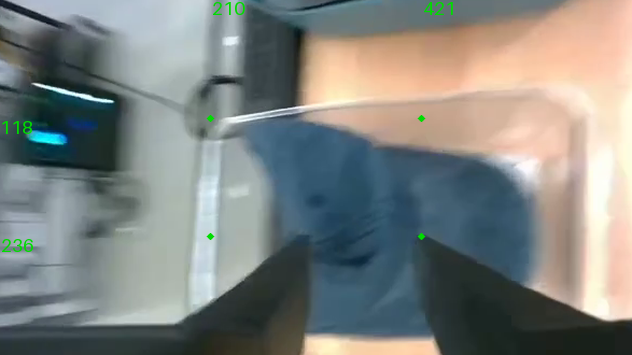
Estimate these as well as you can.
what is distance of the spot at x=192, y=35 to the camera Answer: 1.9 m
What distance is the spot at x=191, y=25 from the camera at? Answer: 1.9 m
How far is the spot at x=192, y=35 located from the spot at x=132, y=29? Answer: 0.7 m
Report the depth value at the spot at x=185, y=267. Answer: 1.8 m
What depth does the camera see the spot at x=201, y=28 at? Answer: 1.9 m
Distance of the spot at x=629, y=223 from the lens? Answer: 0.2 m
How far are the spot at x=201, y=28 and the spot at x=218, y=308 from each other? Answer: 2.1 m
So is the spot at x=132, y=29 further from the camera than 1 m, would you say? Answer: Yes
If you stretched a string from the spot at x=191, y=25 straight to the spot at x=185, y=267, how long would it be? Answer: 1.3 m
